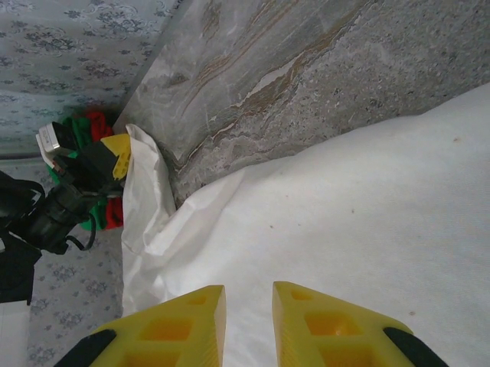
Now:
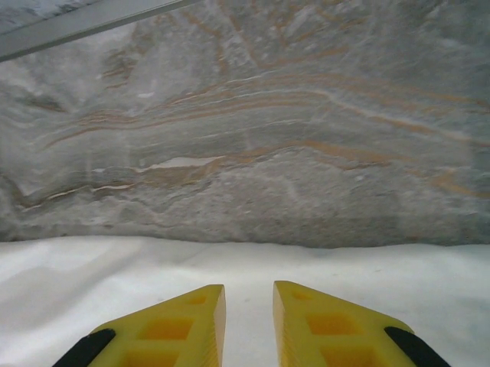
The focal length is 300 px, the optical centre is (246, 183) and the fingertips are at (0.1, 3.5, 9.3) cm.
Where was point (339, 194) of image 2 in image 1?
[454, 25]
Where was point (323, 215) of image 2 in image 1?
[433, 67]
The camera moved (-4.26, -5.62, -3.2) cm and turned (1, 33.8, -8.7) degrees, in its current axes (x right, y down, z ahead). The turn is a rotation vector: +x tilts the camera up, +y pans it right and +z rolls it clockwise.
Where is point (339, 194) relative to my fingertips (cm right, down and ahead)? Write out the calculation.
Match in image 1: (454, 25)
Lens distortion: small
Corrected for the turn = (454, 25) rotated by (-1, -33.8, 8.7) degrees = (267, 76)
Parallax in y = 76 − 194 = -118 px
Pixels from centre = 76 − 183 = -107 px
Depth = (focal length × move down − pixels from centre × move ahead) / parallax = (300 × (-5.62) − (-107) × (-3.2)) / (-118) = (-1686 − 342.4) / (-118) = -2028.4 / (-118) = 17.2 cm
Right of the camera = (x − centre x) × depth / focal length = (339 − 246) × 17.2 / 300 = 5.3 cm
Down from the camera = (y − centre y) × depth / focal length = (194 − 183) × 17.2 / 300 = 0.6 cm
From the fingertips = (right, down, depth) − fingertips = (5.3, 0.6, 17.2) − (0.1, 3.5, 9.3) = (5.2, -2.9, 7.9) cm
Would the fingertips close on that exact spot? no
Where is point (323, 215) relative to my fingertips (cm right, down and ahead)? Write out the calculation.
Match in image 1: (433, 67)
Lens distortion: small
Corrected for the turn = (433, 67) rotated by (-1, -33.8, 8.7) degrees = (248, 104)
Parallax in y = 104 − 215 = -111 px
Pixels from centre = 104 − 183 = -79 px
Depth = (focal length × move down − pixels from centre × move ahead) / parallax = (300 × (-5.62) − (-79) × (-3.2)) / (-111) = (-1686 − 252.8) / (-111) = -1938.8 / (-111) = 17.5 cm
Right of the camera = (x − centre x) × depth / focal length = (323 − 246) × 17.5 / 300 = 4.5 cm
Down from the camera = (y − centre y) × depth / focal length = (215 − 183) × 17.5 / 300 = 1.9 cm
From the fingertips = (right, down, depth) − fingertips = (4.5, 1.9, 17.5) − (0.1, 3.5, 9.3) = (4.4, -1.6, 8.2) cm
Would the fingertips close on that exact spot? no
